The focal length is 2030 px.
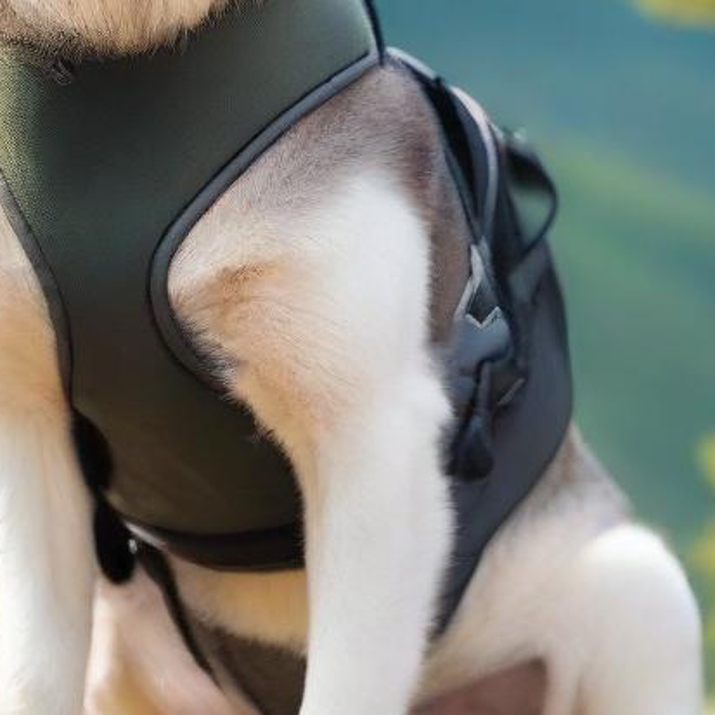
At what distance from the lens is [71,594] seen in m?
2.91

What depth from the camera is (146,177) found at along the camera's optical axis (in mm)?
2633

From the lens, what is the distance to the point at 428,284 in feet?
9.24

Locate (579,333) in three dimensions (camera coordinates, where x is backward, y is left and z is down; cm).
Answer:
(-999, -107, -12)

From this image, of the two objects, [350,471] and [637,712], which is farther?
[637,712]

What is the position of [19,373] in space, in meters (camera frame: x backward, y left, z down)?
(-2.79, 0.46, 0.02)

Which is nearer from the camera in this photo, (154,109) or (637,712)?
(154,109)

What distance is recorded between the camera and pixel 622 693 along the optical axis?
3.31m

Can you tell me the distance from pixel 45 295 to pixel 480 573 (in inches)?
35.7

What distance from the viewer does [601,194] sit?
10.3m

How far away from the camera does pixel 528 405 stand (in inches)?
126

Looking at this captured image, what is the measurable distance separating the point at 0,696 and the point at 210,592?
1.38ft

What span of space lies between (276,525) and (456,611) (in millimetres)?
408

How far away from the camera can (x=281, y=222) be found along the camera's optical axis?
8.61 feet

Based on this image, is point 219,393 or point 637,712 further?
point 637,712

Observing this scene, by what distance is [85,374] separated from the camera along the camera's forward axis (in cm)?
271

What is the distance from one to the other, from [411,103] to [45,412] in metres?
0.68

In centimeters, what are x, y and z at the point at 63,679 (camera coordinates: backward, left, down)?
(-285, 41, 44)

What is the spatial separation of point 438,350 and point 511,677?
714mm

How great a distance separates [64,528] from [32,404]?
0.19m

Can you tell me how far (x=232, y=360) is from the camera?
268 centimetres
